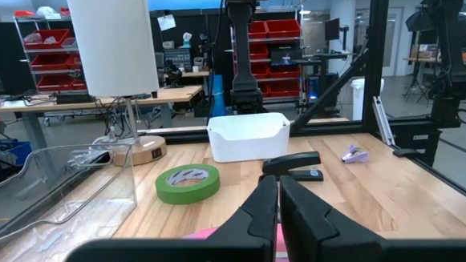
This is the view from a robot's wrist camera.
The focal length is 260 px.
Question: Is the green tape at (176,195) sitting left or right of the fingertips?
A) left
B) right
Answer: A) left

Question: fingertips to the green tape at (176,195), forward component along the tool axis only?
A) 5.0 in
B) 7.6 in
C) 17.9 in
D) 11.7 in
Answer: D) 11.7 in

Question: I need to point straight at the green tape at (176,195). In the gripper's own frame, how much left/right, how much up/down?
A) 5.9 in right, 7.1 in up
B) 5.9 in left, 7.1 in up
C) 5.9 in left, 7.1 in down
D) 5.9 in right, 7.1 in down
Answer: C) 5.9 in left, 7.1 in down

